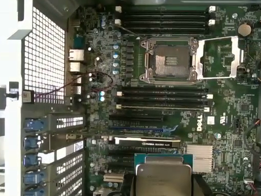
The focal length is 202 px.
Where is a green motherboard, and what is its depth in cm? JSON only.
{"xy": [229, 128], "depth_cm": 33.1}
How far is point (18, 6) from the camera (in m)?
0.207
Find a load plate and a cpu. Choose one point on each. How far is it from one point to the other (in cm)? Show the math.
Load plate: at (220, 58), depth ≈ 32.5 cm
Cpu: at (163, 187), depth ≈ 15.6 cm
Offset across the image ≈ 18.5 cm
Depth offset = 32.5 - 15.6 = 16.9 cm
Total distance = √(offset across the image² + depth offset²) = √(18.5² + 16.9²) = 25.1 cm
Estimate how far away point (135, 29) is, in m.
0.331
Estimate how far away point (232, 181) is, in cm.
33.2
